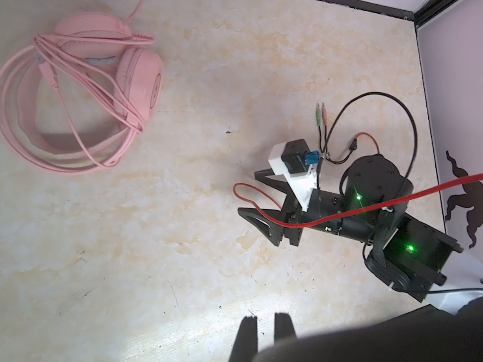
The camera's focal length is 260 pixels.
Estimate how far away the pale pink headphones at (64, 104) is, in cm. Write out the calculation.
Real size ≈ 24.8 cm
Opposite edges: (2, 138), (158, 55)
Apparent size = sqrt((158 - 2)^2 + (138 - 55)^2) = 177 px
Distance from the camera = focal length * real size / apparent size = 260 * 24.8 / 177 = 36.4 cm
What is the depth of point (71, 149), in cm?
40.2
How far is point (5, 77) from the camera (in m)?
0.379
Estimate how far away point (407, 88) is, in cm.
70.2
